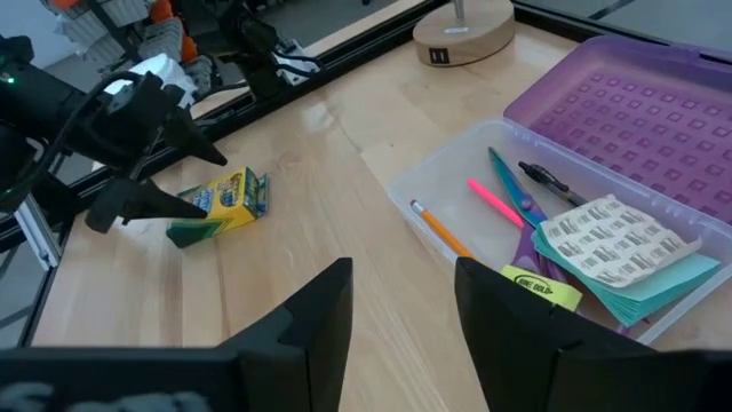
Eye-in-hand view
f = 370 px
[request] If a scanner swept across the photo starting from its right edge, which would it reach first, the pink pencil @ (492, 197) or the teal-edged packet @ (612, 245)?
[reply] the teal-edged packet
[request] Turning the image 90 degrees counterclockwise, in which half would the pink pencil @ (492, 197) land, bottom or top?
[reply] top
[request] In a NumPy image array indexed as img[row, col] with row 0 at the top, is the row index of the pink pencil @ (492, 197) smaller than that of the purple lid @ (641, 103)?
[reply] no
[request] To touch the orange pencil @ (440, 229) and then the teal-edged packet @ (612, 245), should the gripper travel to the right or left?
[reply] right
